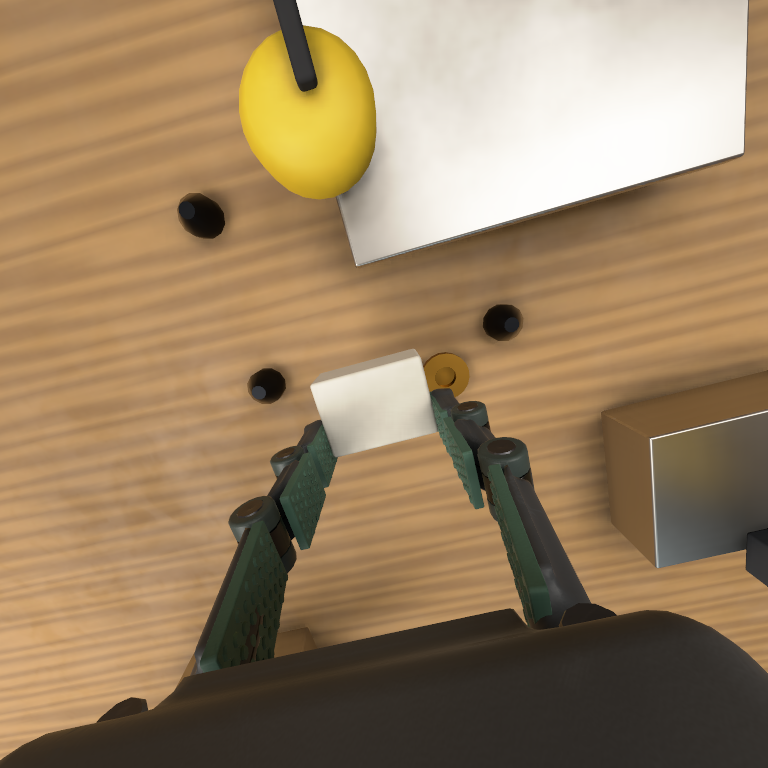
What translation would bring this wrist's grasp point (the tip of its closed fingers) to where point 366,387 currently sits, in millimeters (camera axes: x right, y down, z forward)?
(-8, -27, 0)

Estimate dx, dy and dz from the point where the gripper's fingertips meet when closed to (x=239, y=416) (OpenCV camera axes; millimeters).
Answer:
(-113, -3, 88)

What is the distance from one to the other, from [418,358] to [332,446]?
0.219ft

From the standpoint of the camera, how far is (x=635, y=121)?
0.555 feet

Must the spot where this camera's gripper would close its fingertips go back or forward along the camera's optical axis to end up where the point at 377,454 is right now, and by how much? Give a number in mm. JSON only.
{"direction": "forward", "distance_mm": 98}

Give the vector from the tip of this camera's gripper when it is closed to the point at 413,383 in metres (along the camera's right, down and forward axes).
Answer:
(0.016, -0.029, 0.000)

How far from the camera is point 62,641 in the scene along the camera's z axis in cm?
31.7

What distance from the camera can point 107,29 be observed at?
18.9cm

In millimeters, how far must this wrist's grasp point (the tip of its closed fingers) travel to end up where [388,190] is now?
135

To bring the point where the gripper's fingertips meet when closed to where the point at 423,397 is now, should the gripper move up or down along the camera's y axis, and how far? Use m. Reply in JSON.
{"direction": "up", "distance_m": 0.022}

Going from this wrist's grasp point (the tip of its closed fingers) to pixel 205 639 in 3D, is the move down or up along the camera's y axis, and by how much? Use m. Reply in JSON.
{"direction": "down", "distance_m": 0.026}

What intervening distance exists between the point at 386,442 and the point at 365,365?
4.4 centimetres

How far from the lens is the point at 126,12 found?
187mm

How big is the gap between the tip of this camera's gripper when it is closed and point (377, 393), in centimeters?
2.4

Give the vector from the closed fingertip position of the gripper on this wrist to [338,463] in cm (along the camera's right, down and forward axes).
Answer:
(-3.7, 3.7, 10.0)

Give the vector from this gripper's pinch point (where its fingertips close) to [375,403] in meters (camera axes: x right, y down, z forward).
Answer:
(-0.004, -0.019, 0.003)

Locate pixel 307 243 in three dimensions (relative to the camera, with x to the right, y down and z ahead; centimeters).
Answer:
(-5.3, -9.6, 22.2)

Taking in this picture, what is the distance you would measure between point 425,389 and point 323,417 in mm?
56

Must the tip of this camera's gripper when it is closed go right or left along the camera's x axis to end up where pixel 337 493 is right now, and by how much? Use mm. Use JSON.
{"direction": "left", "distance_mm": 39}

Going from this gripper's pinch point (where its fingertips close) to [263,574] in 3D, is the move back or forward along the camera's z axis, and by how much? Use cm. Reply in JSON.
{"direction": "back", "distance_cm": 7.4}
